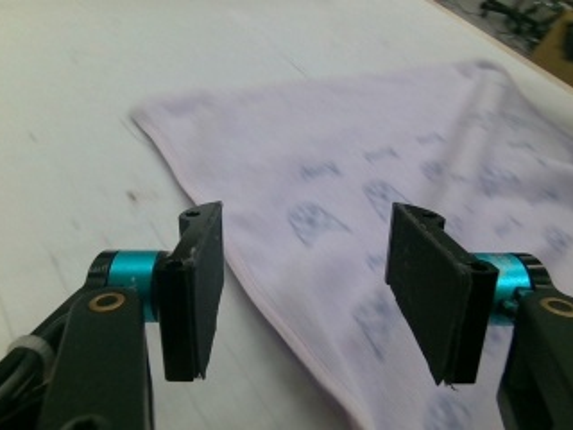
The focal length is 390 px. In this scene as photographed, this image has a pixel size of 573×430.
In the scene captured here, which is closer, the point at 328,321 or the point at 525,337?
the point at 525,337

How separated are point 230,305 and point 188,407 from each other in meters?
0.040

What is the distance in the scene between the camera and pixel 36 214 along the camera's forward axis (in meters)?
0.151

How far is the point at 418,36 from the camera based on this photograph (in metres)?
0.425

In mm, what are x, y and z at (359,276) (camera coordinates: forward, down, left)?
(182, 29, -33)

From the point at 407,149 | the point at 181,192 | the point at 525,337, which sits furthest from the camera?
the point at 407,149

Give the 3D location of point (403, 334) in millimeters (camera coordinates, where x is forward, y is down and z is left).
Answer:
(169, 51, -50)

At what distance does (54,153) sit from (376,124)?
20.2 centimetres

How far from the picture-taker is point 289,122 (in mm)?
246

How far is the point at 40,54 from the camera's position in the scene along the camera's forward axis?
0.708 feet

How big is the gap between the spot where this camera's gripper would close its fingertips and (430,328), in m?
0.045

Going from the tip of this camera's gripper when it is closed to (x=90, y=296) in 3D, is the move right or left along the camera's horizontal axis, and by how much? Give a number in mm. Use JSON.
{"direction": "left", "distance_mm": 39}

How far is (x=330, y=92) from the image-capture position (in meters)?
0.288

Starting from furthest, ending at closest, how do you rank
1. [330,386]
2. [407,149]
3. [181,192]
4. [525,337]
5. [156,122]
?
[407,149] → [156,122] → [181,192] → [330,386] → [525,337]

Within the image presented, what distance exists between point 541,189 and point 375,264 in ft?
0.584

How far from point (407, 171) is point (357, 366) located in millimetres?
140

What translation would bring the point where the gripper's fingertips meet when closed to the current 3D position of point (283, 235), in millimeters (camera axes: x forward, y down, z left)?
(70, 2, 6)

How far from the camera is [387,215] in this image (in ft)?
0.711

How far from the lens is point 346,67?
1.058ft

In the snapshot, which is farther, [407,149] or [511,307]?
[407,149]

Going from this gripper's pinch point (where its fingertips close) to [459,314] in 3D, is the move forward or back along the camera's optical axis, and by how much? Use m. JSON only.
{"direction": "back", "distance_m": 0.042}

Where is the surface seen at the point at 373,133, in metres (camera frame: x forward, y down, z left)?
(0.267, -0.055, -0.059)

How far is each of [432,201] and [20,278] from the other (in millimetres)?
212

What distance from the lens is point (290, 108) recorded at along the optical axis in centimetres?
25.8

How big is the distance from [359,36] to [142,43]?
21.2cm

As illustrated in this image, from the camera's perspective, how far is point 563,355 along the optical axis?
58 millimetres

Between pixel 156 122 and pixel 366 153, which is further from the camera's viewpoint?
pixel 366 153
